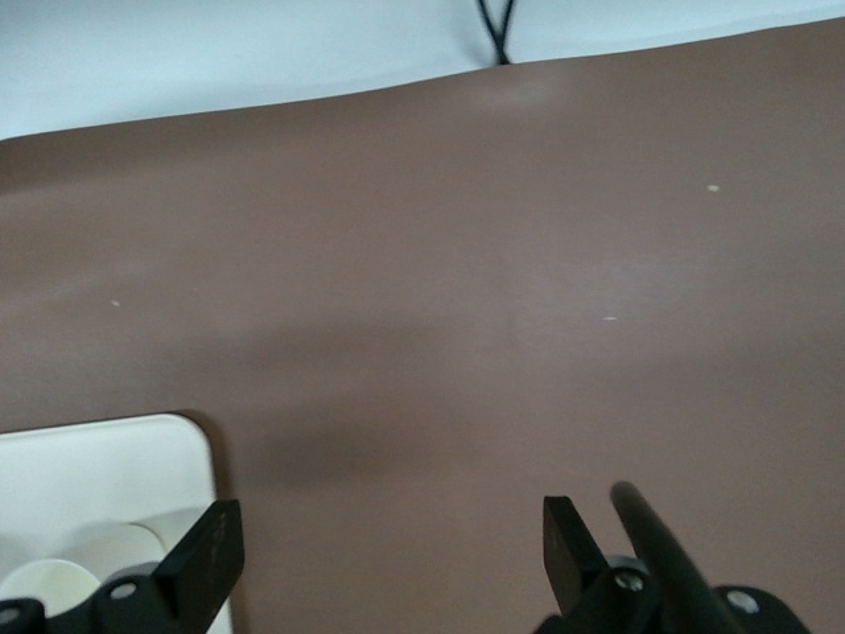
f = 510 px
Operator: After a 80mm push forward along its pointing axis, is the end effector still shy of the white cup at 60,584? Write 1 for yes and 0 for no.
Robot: 1
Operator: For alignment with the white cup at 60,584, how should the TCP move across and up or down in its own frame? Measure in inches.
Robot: left: 8.4in, then down: 4.7in
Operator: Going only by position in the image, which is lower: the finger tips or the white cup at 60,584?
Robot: the white cup at 60,584
